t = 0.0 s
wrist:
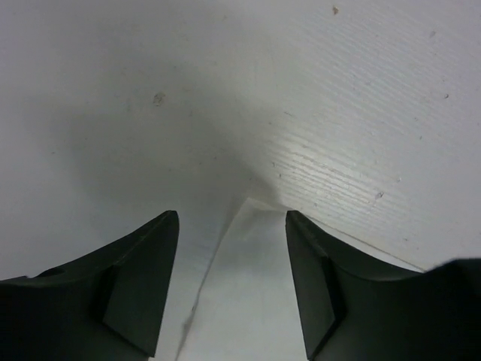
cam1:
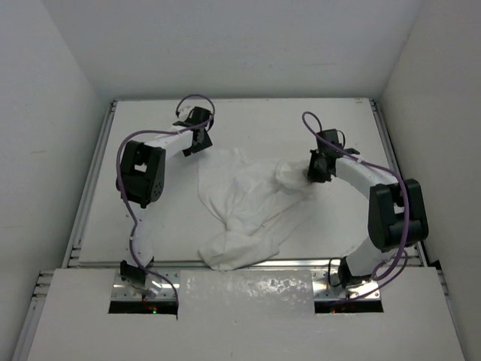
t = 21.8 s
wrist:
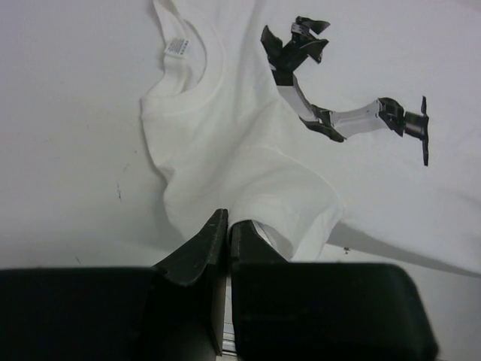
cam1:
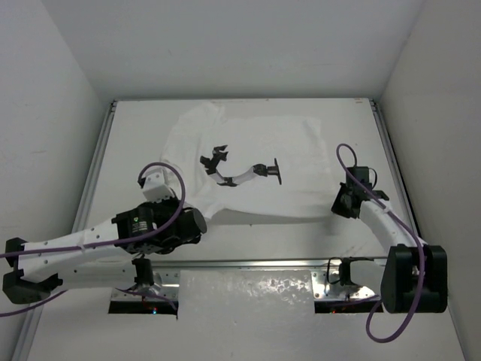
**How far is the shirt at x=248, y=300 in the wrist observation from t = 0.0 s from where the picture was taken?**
182 mm.

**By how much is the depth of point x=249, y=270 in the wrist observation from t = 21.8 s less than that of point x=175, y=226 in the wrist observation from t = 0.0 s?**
110 mm.

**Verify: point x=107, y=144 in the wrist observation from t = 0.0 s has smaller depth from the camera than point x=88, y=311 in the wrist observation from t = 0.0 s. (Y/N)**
N.

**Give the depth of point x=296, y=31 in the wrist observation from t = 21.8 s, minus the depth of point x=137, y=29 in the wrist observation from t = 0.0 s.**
286 mm.

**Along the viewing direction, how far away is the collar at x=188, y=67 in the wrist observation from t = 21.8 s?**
375 mm.

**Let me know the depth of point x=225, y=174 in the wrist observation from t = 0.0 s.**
162 mm.

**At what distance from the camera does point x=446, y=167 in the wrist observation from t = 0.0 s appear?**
170 mm.

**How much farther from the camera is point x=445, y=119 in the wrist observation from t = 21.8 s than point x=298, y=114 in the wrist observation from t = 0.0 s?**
316 mm.

